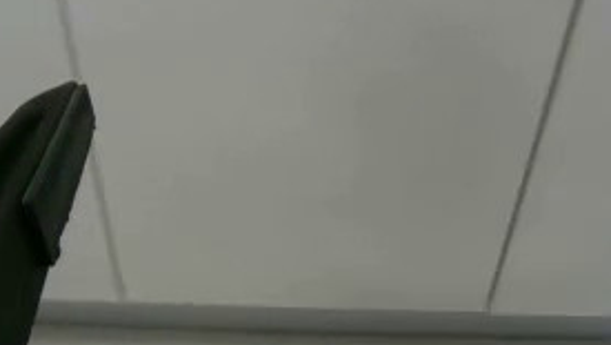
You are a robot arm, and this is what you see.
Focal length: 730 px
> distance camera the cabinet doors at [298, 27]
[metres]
0.578
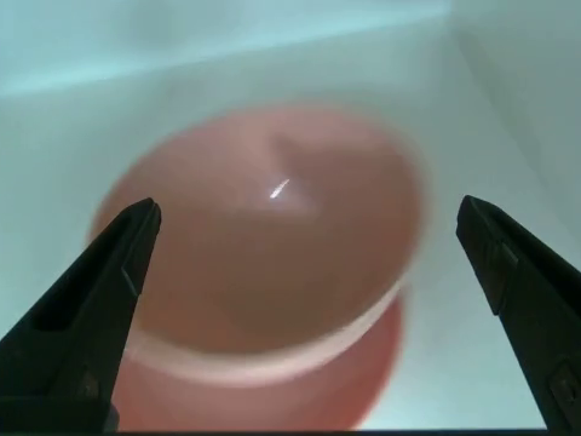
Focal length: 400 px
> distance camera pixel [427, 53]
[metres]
0.332
